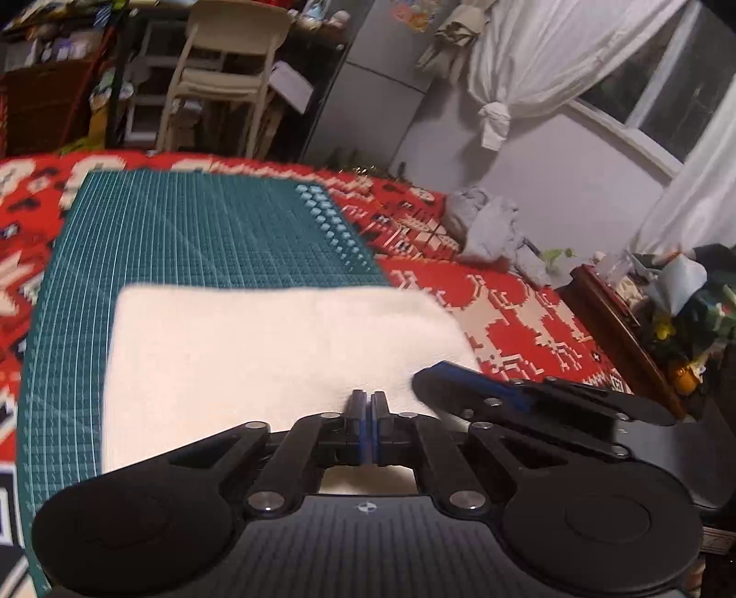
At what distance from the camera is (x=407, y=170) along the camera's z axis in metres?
1.761

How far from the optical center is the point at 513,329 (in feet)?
1.184

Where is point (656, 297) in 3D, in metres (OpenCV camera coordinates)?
(0.672, -0.054, 0.587)

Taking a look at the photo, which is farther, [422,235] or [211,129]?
[211,129]

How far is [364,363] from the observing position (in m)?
0.177

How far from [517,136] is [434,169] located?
1.640ft

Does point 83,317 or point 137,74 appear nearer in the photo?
point 83,317

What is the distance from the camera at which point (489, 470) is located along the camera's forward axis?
0.252 ft

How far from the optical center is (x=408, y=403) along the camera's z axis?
0.564 ft

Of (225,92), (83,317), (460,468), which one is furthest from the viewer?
(225,92)

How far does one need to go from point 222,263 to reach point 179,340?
12.4cm

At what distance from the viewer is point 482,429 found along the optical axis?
0.306ft

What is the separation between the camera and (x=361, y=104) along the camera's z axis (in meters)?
1.404

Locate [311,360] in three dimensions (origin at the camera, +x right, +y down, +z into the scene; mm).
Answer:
(-28, 19, 164)

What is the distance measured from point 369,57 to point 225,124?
727 mm

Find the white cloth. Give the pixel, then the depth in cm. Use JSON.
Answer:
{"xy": [276, 350], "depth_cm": 16.0}

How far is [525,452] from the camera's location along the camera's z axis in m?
0.081

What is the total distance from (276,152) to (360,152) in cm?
44.4
